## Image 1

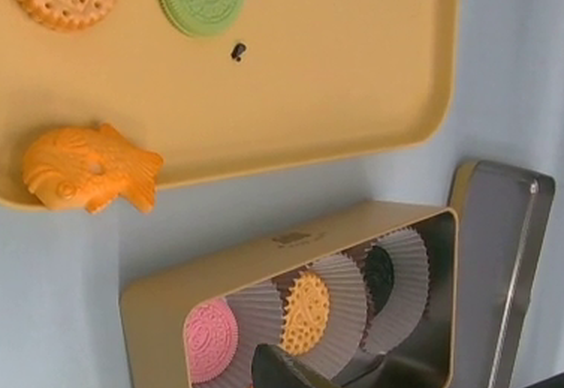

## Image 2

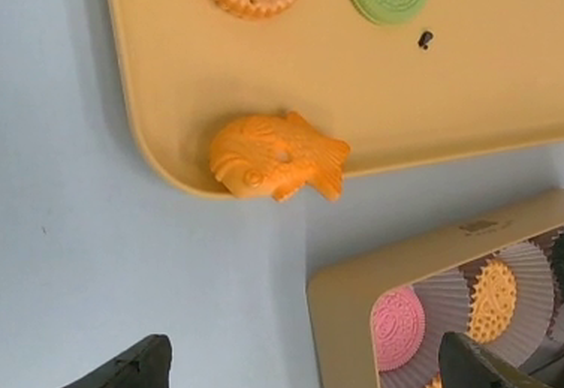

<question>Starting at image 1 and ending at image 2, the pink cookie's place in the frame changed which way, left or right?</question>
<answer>right</answer>
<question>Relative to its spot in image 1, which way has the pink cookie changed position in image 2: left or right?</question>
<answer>right</answer>
